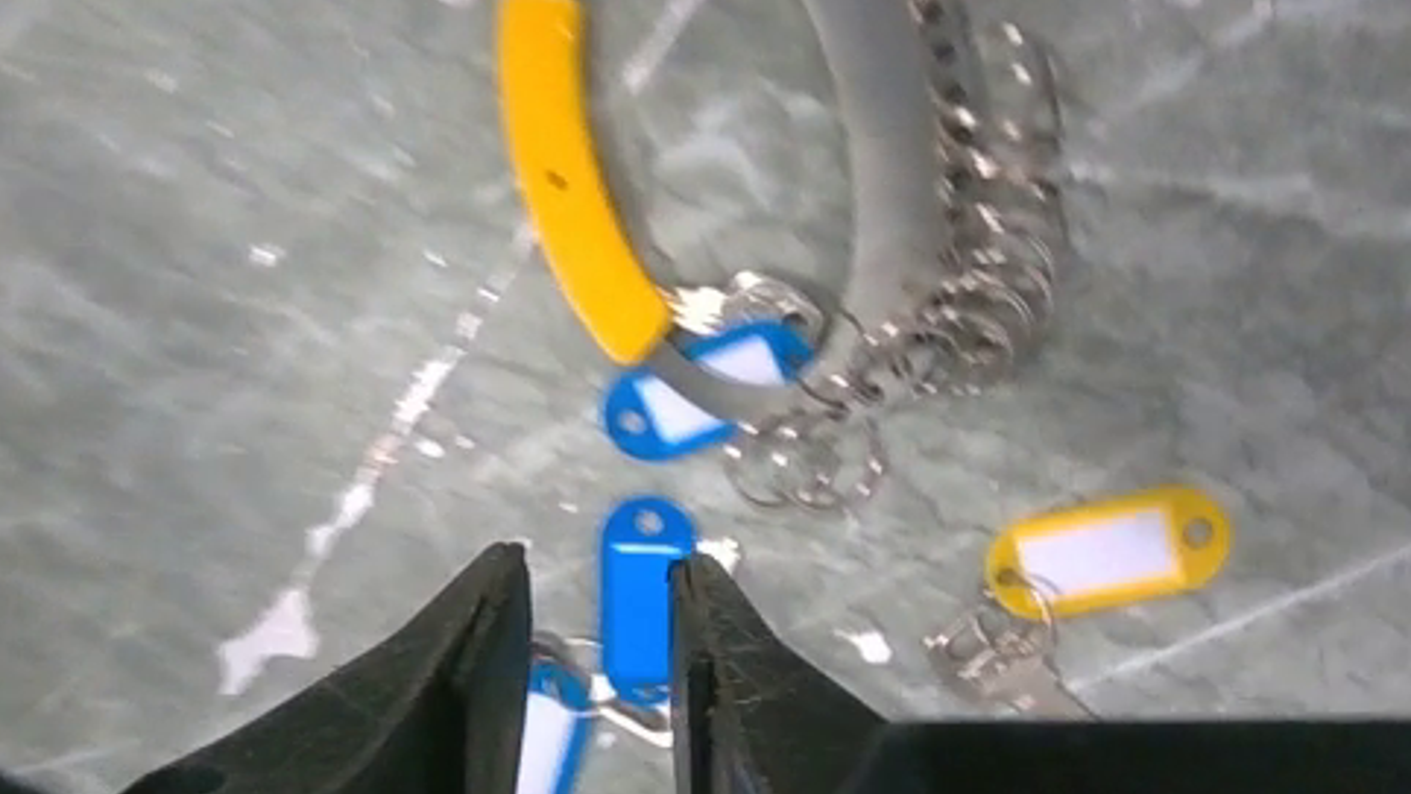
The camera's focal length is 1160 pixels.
Would a right-to-left scan of this photo reach the yellow tag at x=1157, y=543 before the blue tag at x=557, y=707?
[A] no
[B] yes
Answer: [B] yes
If you convert top-origin pixel y to y-up coordinates using y' = height - y, which has the smaller y', the blue-tagged key at x=651, y=531 or the blue tag at x=557, y=707?
[A] the blue tag
[B] the blue-tagged key
Answer: [A] the blue tag
Which way would a fan aimed from the blue tag at x=557, y=707 at the yellow tag at x=1157, y=543 push the air, right or left as seen by the camera?
[A] right
[B] left
Answer: [A] right
